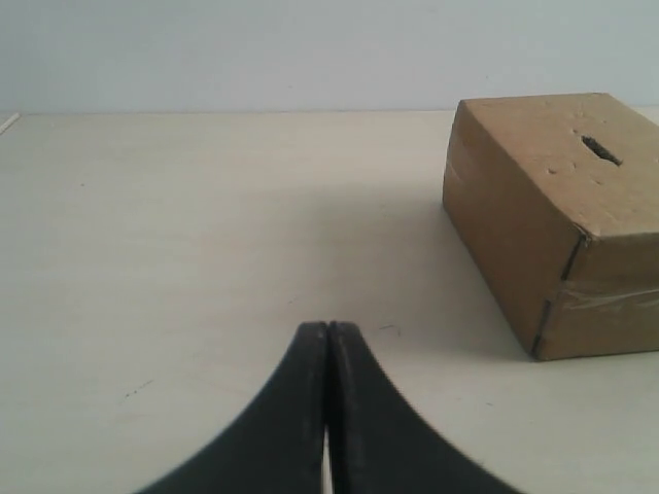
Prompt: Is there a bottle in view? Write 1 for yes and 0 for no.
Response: 0

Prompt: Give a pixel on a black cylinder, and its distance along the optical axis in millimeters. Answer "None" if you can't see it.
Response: None

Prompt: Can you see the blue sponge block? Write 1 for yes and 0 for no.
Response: 0

